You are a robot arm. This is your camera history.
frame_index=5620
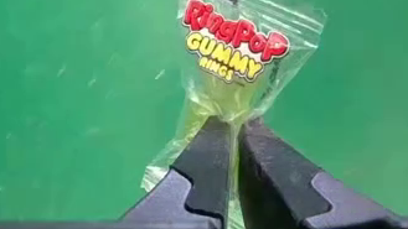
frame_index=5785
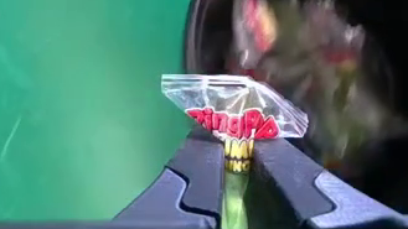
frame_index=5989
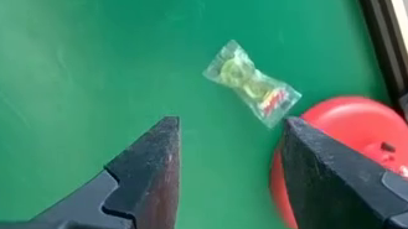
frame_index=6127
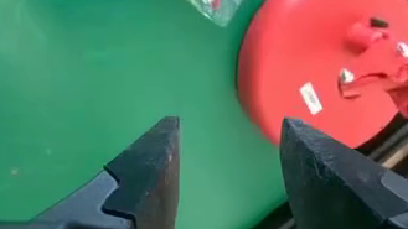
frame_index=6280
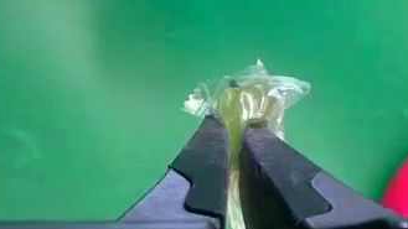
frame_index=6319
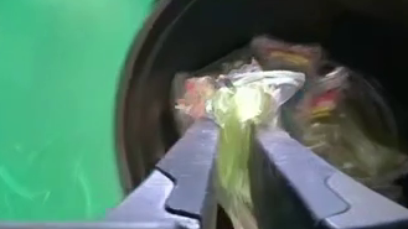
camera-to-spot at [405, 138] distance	22 cm
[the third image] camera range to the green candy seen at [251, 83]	35 cm
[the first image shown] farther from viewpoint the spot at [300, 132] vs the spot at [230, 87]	The spot at [300, 132]
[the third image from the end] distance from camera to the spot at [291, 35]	27 cm
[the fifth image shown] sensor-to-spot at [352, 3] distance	20 cm
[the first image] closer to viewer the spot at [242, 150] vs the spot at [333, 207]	The spot at [333, 207]
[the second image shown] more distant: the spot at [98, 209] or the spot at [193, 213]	The spot at [98, 209]
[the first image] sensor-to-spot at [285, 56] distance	10 cm
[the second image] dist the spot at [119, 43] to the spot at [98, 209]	11 cm
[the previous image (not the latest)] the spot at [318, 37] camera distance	20 cm
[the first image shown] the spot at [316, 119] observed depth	22 cm
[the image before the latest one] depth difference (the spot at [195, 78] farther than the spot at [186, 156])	13 cm
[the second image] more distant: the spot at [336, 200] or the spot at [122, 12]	The spot at [122, 12]
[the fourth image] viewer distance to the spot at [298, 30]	27 cm
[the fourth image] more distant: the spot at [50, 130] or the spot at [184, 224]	The spot at [184, 224]
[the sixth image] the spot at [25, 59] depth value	30 cm
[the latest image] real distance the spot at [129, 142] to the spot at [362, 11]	13 cm
